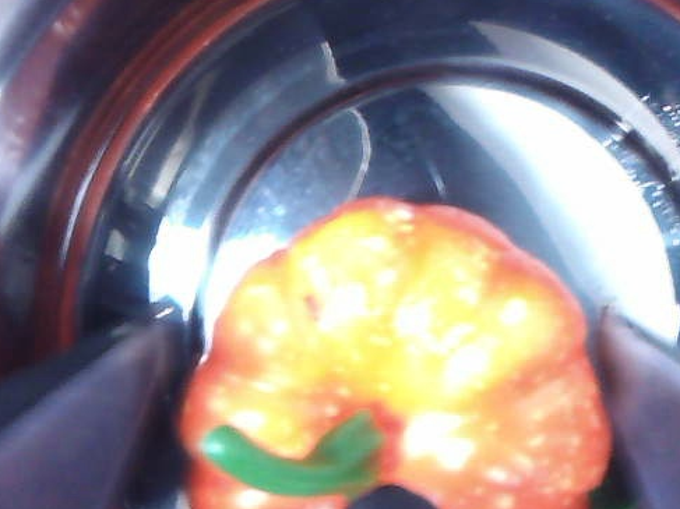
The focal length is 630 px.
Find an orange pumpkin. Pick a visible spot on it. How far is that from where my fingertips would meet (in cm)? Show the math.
Where the fingertips would meet: pixel (380, 323), depth ≈ 13.4 cm
Orange pumpkin: pixel (398, 345), depth ≈ 9.5 cm
Ahead = object depth - fingertip depth = 9.5 - 13.4 = -3.9 cm
Right of the fingertips ≈ 0.3 cm
Down from the fingertips ≈ -0.4 cm
Total distance = √(ahead² + right² + down²) = √((-3.9)² + 0.3² + (-0.4)²) = 3.9 cm
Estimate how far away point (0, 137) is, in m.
0.116
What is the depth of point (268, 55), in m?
0.155
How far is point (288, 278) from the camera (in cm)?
10.0
